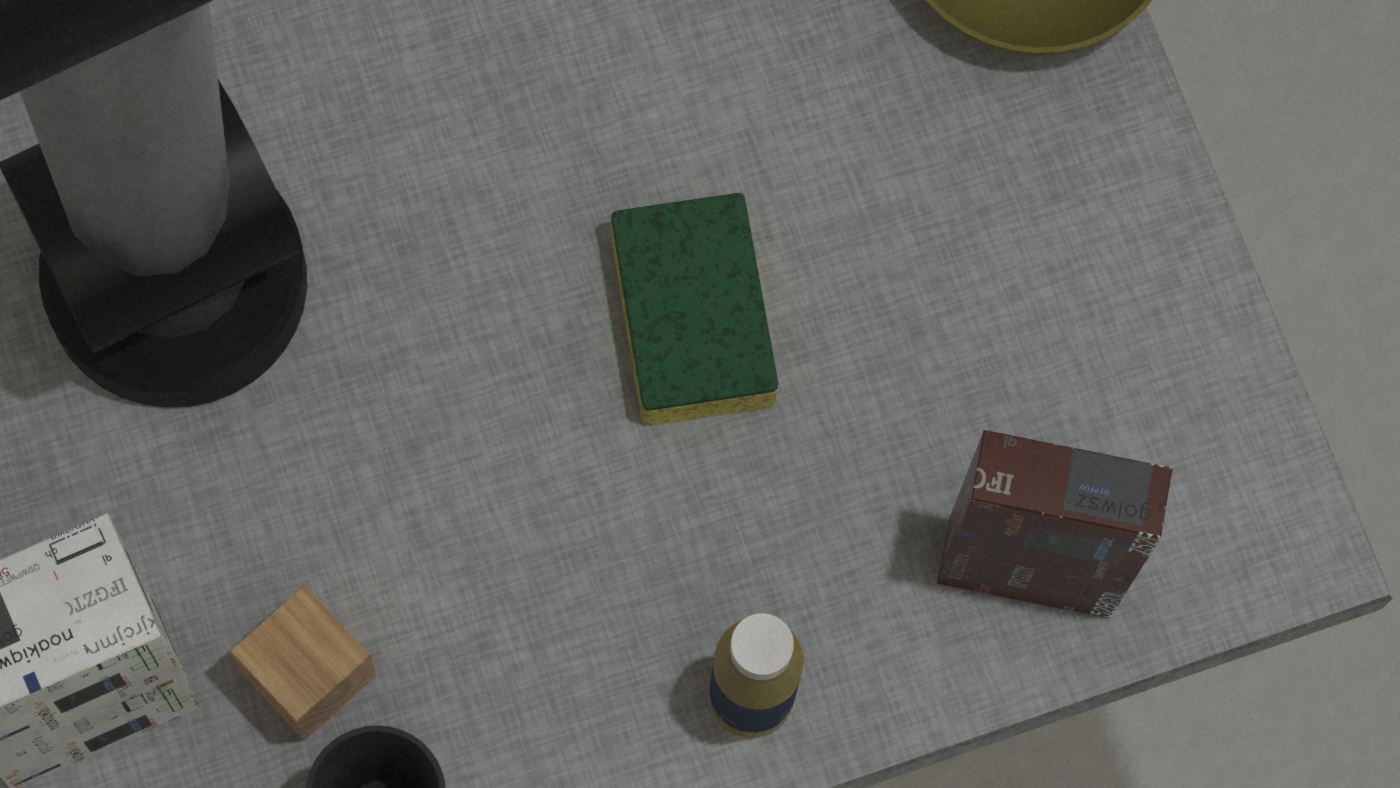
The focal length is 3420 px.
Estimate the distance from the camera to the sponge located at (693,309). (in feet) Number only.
5.8
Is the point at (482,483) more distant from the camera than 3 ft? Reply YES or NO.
YES.
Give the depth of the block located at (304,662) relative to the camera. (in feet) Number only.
5.6
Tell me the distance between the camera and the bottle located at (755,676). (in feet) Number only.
5.4
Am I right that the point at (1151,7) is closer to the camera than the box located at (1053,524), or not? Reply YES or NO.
NO.
